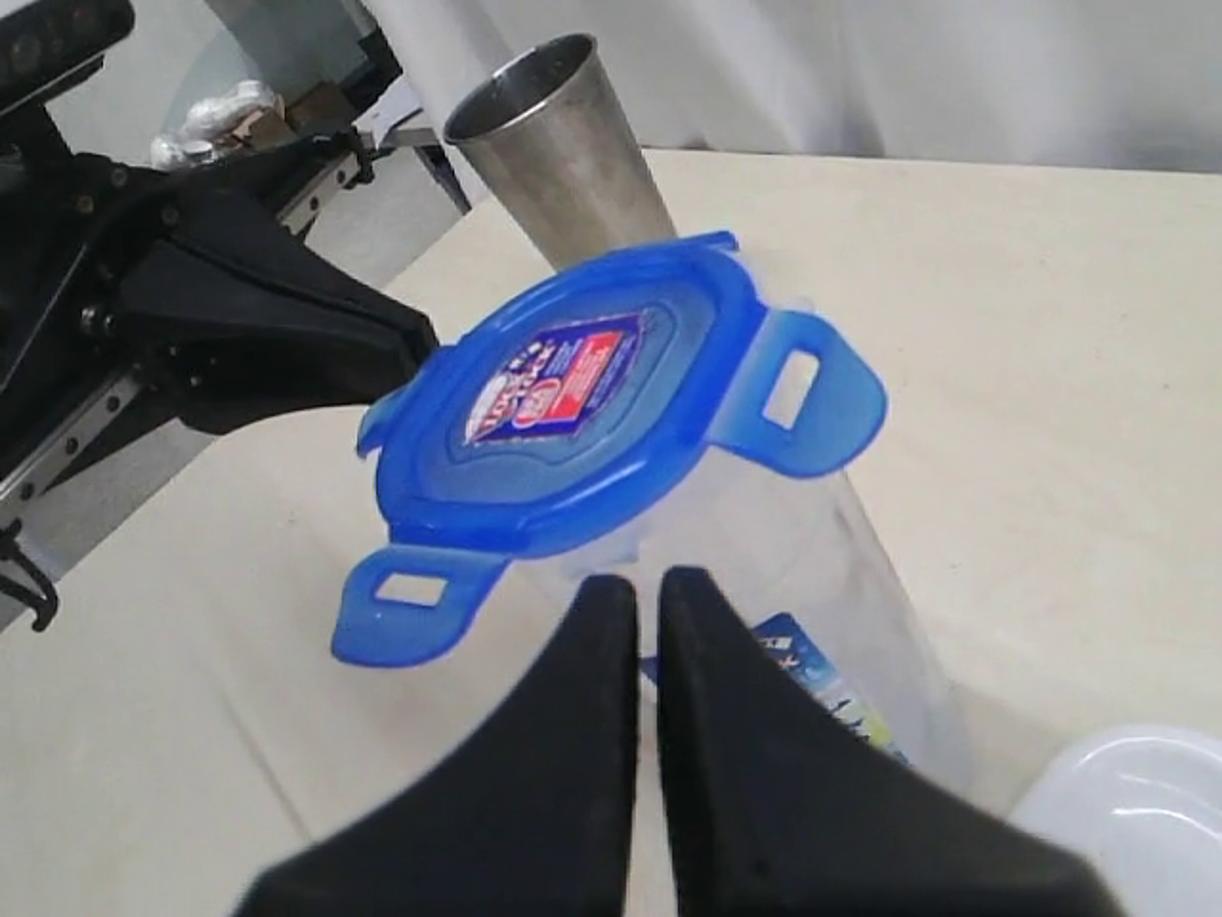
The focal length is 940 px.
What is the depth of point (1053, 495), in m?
0.345
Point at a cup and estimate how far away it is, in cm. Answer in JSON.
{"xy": [545, 134], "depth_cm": 45.8}
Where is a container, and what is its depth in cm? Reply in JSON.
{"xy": [604, 430], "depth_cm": 17.8}
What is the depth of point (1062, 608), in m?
0.312
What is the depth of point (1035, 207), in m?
0.469
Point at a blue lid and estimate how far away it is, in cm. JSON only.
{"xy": [541, 430], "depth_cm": 18.9}
